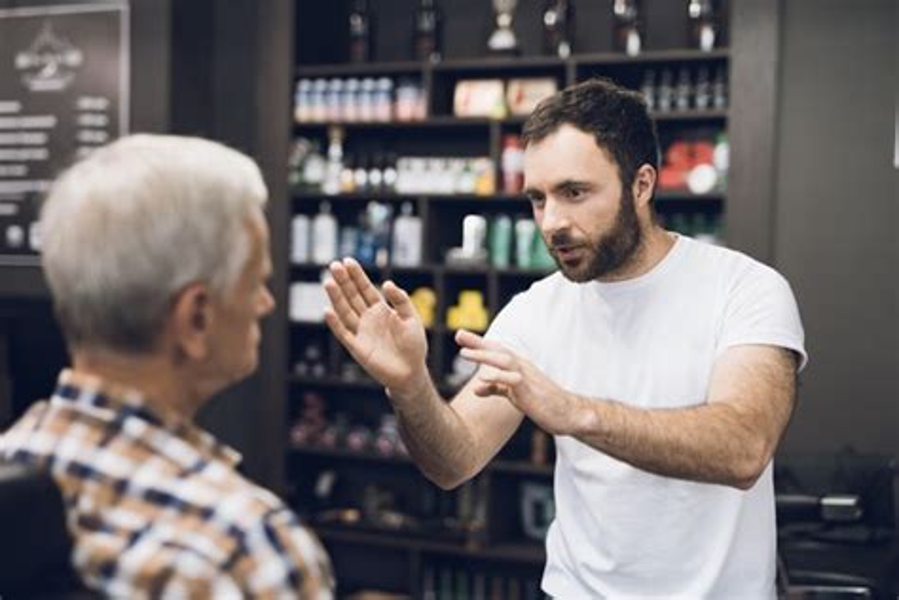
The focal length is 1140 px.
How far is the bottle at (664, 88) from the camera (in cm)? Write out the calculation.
Endpoints: (665, 69), (664, 112)
True size ~ 17.8 cm
Size in the image = sqrt((665 - 664)**2 + (112 - 69)**2) = 43 px
Distance from the camera = focal length * true size / size in the image = 1140 * 17.8 / 43 = 471.9 cm
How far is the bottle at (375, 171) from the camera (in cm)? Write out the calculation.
Endpoints: (375, 154), (375, 193)
True size ~ 17.5 cm
Size in the image = 193 - 154 = 39 px
Distance from the camera = focal length * true size / size in the image = 1140 * 17.5 / 39 = 511.5 cm
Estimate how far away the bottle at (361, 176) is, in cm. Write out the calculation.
Endpoints: (361, 155), (360, 192)
True size ~ 16.8 cm
Size in the image = sqrt((361 - 360)**2 + (192 - 155)**2) = 37 px
Distance from the camera = focal length * true size / size in the image = 1140 * 16.8 / 37 = 517.6 cm
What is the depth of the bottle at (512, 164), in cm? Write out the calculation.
Endpoints: (513, 134), (510, 194)
True size ~ 25.6 cm
Size in the image = sqrt((513 - 510)**2 + (194 - 134)**2) = 60 px
Distance from the camera = focal length * true size / size in the image = 1140 * 25.6 / 60 = 486.4 cm
